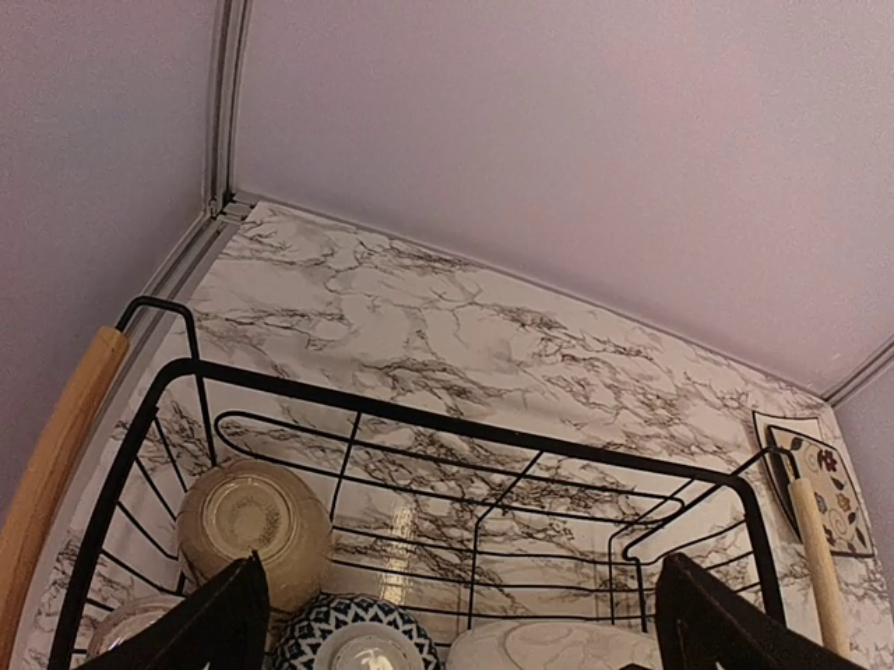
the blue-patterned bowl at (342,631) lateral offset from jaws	Left 7.0cm.
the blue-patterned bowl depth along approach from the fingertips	8.7cm.
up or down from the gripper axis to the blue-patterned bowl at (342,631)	Down.
